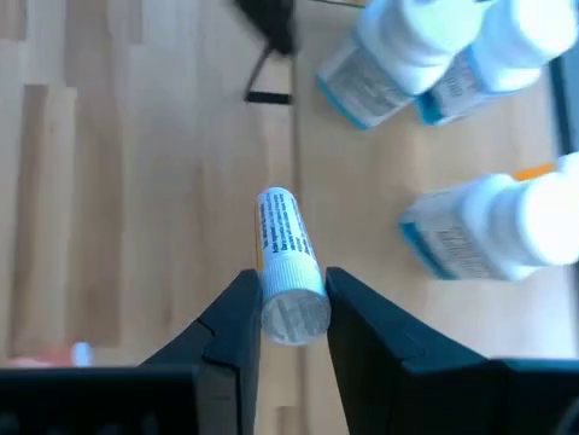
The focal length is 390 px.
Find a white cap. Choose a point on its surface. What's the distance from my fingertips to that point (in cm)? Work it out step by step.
Where the fingertips would meet: pixel (295, 284), depth ≈ 10.9 cm
White cap: pixel (543, 231), depth ≈ 16.7 cm
Forward = object depth - fingertip depth = 16.7 - 10.9 = 5.8 cm
Right of the fingertips ≈ 11.3 cm
Down from the fingertips ≈ -1.3 cm
Straight-line distance = √(forward² + right² + down²) = √(5.8² + 11.3² + (-1.3)²) = 12.8 cm
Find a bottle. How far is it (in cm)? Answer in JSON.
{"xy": [390, 61], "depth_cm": 18.2}
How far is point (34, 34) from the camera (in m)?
0.350
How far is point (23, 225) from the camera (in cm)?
32.8
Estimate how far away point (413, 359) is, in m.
0.060
